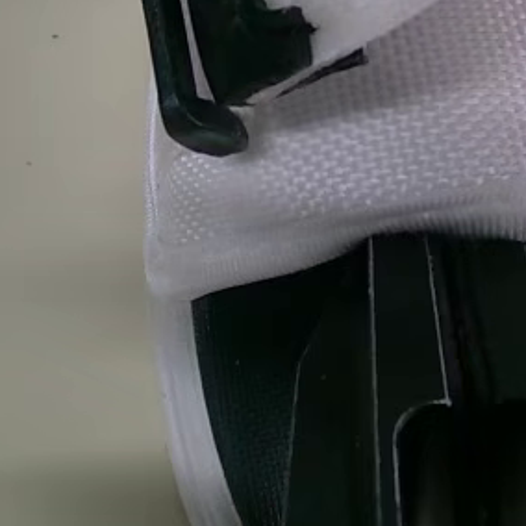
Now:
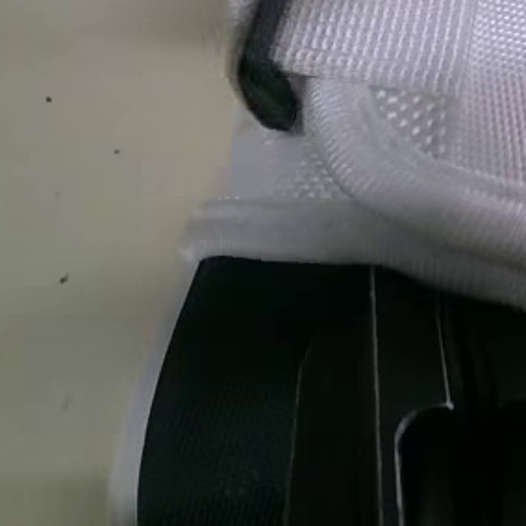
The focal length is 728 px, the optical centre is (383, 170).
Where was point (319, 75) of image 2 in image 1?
moved
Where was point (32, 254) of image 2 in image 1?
out of view
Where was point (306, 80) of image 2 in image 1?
moved
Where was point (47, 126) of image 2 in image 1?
out of view
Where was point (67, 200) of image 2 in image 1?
out of view
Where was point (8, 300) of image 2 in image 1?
out of view
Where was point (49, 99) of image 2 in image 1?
out of view
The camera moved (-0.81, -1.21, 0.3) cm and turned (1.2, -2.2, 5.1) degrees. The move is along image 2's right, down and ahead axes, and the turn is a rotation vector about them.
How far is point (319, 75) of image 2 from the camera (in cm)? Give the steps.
Same point in image 1: it moved, so can't triangulate
Depth ≈ 7.3 cm
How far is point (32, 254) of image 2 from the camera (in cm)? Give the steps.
Same point in image 1: out of view, so can't triangulate
Depth ≈ 11.1 cm
